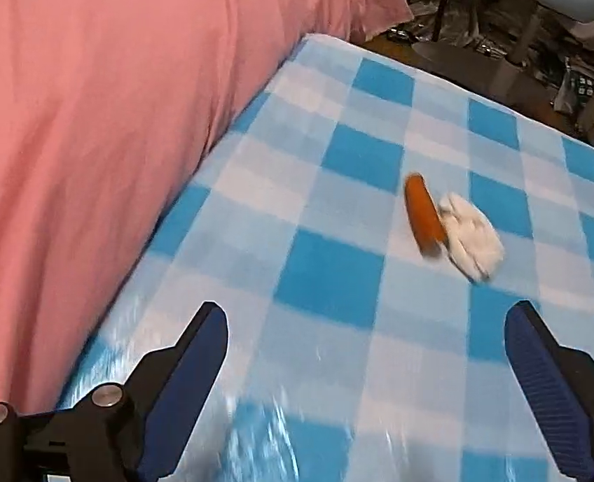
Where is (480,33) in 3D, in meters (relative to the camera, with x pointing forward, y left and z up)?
(1.321, -0.646, 0.744)

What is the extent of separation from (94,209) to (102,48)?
11.7 cm

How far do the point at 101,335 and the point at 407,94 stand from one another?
324 mm

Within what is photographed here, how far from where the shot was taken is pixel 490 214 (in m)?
0.301

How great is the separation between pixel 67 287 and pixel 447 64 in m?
1.040

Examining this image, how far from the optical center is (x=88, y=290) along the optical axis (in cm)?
18.6

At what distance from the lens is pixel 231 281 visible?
8.99 inches

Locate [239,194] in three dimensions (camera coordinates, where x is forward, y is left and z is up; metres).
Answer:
(0.264, 0.035, 0.028)

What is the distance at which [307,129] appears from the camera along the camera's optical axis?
0.315 metres

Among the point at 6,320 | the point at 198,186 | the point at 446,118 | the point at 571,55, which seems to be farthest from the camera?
the point at 571,55

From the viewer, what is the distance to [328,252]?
0.833 feet

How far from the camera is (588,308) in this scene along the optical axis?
0.259m

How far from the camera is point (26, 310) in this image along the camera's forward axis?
0.155m

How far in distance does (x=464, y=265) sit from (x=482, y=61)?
99.2 cm

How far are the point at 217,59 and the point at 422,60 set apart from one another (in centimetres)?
83.3

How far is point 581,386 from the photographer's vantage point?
72mm

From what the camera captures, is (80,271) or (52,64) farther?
(52,64)

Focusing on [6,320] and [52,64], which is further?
[52,64]

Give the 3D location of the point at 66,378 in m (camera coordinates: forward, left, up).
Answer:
(0.173, 0.108, -0.065)

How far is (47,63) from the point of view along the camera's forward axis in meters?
0.221

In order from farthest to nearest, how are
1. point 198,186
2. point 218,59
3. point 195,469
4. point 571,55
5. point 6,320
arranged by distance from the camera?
point 571,55 > point 218,59 > point 198,186 > point 195,469 > point 6,320

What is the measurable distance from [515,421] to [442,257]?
0.115 m
